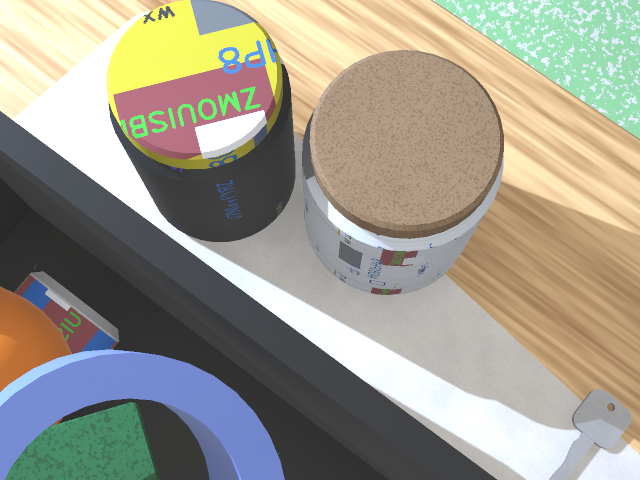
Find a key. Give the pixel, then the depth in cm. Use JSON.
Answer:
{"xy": [594, 428], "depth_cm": 44.1}

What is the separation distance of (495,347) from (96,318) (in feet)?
0.65

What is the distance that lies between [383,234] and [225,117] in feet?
0.26

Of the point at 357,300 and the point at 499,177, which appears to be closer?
the point at 499,177

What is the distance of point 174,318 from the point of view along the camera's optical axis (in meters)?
0.46

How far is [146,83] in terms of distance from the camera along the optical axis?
363 mm

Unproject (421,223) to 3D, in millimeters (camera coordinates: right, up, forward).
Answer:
(40, 7, 354)

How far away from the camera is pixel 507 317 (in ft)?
1.51

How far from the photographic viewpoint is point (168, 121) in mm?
358

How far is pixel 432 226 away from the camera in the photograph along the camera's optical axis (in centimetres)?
35.5

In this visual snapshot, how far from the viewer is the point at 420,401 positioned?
447 millimetres

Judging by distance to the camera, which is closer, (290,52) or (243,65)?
(243,65)

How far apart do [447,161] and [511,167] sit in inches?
5.17

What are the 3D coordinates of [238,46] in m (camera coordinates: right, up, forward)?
(-0.034, 0.080, 0.367)

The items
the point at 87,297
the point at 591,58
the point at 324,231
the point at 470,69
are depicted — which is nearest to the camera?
the point at 324,231

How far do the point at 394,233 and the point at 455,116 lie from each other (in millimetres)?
55

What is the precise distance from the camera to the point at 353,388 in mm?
280

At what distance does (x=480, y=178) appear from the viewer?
0.36 m
